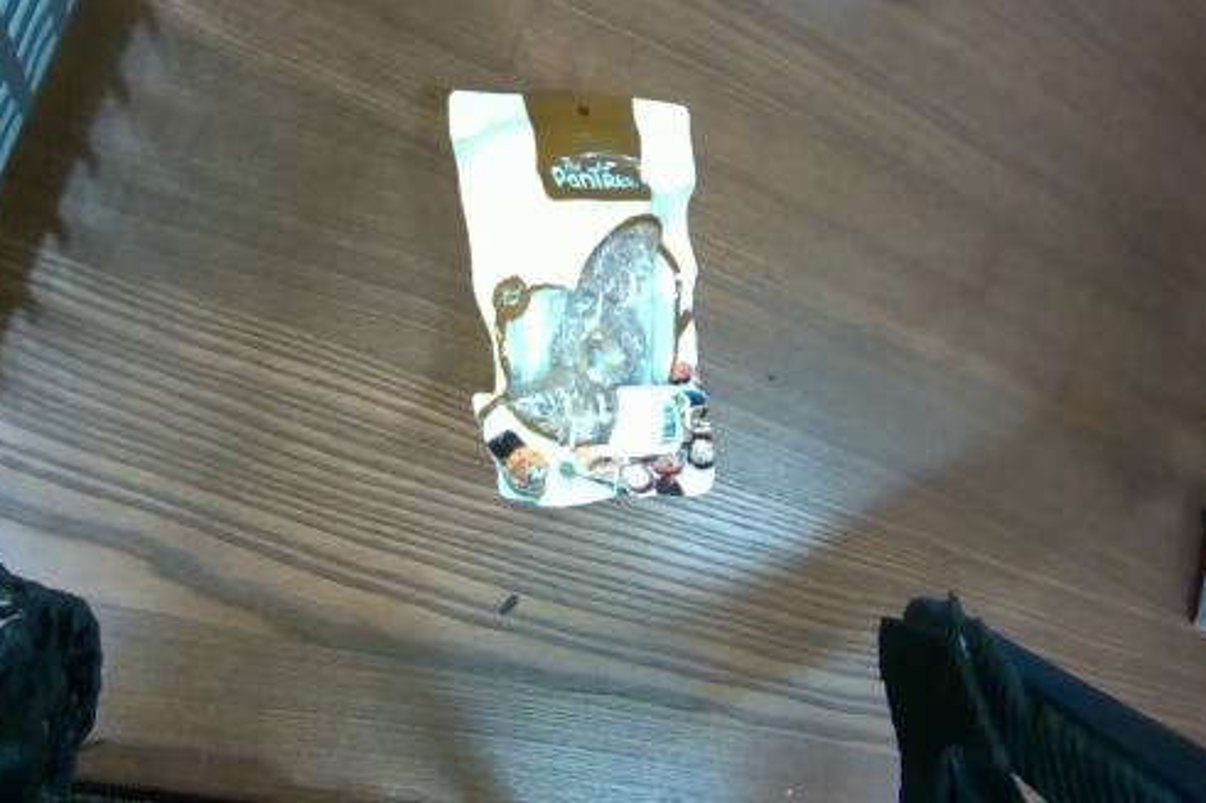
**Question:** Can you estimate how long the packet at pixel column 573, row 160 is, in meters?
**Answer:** 0.222 m

